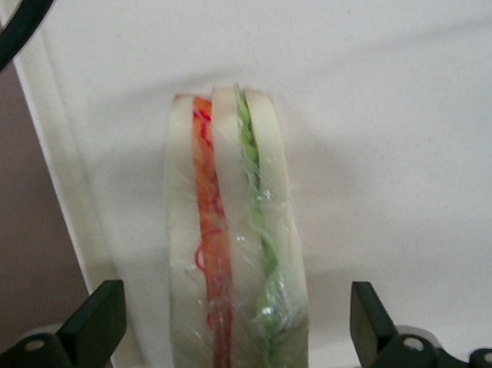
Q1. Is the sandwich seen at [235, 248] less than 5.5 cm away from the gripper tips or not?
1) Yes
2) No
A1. 1

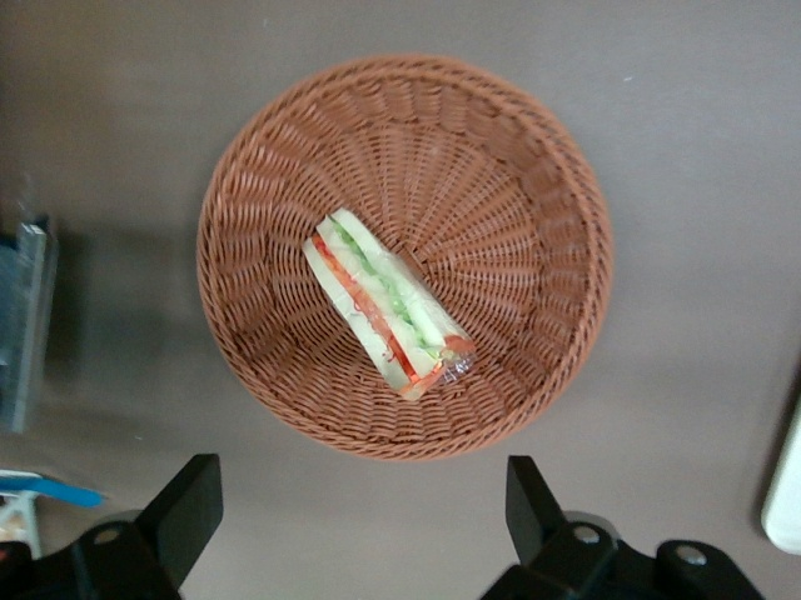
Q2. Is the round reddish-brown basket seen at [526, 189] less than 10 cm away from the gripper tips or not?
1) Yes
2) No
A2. 2

